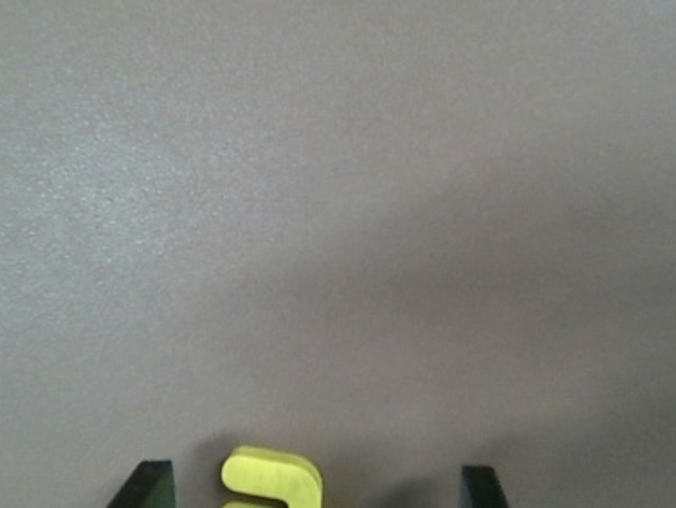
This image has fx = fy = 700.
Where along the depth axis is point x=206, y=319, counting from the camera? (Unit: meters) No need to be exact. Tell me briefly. Looking through the camera, point x=206, y=319 is about 0.17 metres away.
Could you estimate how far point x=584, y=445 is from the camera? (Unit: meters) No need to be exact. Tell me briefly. The camera depth at point x=584, y=445 is 0.17 metres.
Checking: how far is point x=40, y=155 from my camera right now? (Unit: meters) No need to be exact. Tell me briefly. Point x=40, y=155 appears at a camera distance of 0.17 metres.
